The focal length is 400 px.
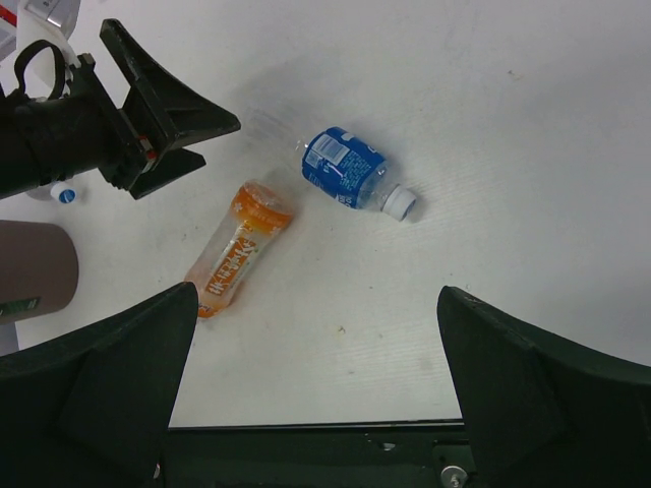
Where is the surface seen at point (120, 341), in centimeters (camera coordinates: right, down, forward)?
(-4.8, 2.3, 9.3)

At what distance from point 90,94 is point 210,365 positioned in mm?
377

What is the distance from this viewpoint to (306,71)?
1.539 feet

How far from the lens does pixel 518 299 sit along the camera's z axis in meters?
0.38

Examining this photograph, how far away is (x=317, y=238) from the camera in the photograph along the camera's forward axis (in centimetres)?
46.9

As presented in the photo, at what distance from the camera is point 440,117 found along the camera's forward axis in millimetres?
403

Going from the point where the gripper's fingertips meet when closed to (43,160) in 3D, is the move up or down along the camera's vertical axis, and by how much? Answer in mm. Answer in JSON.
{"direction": "up", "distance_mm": 77}

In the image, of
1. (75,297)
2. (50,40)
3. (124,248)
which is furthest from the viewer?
(75,297)

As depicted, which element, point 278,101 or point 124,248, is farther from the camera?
point 124,248

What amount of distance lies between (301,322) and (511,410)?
1.318 feet

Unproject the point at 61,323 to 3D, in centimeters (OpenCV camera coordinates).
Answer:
(-46.0, 14.3, 69.5)

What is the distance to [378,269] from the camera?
0.44 metres

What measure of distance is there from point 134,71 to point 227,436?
1.511 feet

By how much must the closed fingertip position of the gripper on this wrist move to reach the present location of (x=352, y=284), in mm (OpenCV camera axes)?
(36, 28, 302)

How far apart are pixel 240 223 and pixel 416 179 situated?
0.19 metres

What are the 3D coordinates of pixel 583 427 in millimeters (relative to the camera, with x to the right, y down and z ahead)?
(43, 31, 66)

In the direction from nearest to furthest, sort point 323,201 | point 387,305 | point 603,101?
point 603,101 → point 387,305 → point 323,201

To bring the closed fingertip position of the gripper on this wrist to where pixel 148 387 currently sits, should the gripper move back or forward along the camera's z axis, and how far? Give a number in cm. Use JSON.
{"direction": "back", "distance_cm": 4.1}

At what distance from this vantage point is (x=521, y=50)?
36.9cm

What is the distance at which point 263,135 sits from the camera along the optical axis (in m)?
0.50

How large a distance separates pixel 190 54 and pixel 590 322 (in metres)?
0.57

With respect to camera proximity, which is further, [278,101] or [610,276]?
[278,101]

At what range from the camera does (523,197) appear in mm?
372

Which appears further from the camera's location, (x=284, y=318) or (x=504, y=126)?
(x=284, y=318)

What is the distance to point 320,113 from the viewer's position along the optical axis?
46.3 centimetres

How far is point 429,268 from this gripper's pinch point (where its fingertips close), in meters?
0.29

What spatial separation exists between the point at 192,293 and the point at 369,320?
0.32 metres
